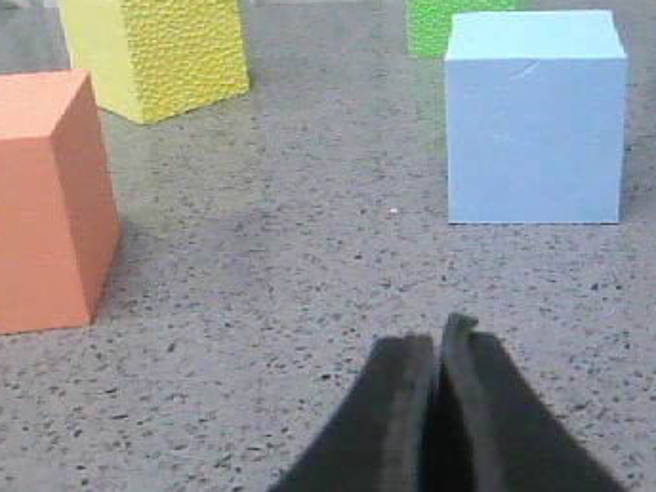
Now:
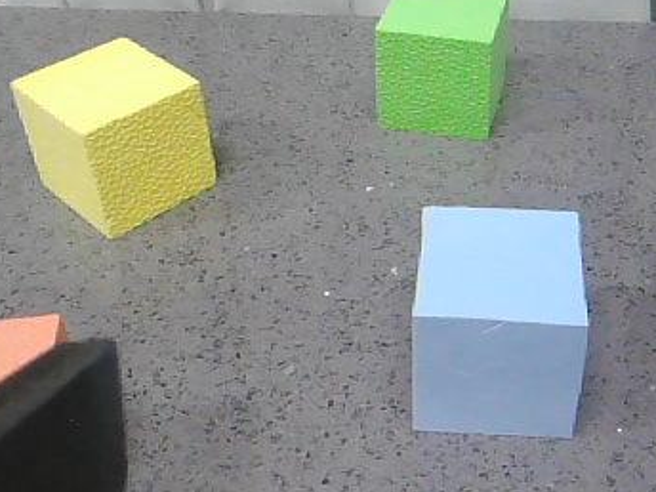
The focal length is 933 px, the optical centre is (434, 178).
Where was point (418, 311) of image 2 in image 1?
[450, 57]
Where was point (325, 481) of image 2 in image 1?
[357, 257]
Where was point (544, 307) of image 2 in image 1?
[580, 51]
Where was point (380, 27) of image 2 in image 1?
out of view
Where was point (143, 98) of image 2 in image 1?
out of view
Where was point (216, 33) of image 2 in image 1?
[251, 14]
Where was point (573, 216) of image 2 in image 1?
[605, 12]
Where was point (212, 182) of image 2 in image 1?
[245, 89]
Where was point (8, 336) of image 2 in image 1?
[37, 84]
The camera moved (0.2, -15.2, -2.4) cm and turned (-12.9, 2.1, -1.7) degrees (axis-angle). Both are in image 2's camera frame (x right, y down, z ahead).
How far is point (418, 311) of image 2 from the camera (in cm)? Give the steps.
In image 1: (450, 57)
Lens distortion: small
Corrected for the turn = (450, 57) rotated by (12.9, -2.1, 1.7) degrees = (423, -167)
Shift in y = -167 - 311 = -478 px
Pixels from centre = -167 - 178 = -345 px
Depth = (focal length * move down - pixels from centre * move ahead) / shift = (933 * (-15.2) - (-345) * (-2.4)) / (-478) = (-14181.6 - 828) / (-478) = -15009.6 / (-478) = 31.4 cm
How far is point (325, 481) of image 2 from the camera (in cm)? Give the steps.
In image 1: (357, 257)
Lens distortion: small
Corrected for the turn = (357, 257) rotated by (12.9, -2.1, 1.7) degrees = (322, 43)
Shift in y = 43 - 481 = -438 px
Pixels from centre = 43 - 178 = -135 px
Depth = (focal length * move down - pixels from centre * move ahead) / shift = (933 * (-15.2) - (-135) * (-2.4)) / (-438) = (-14181.6 - 324) / (-438) = -14505.6 / (-438) = 33.1 cm
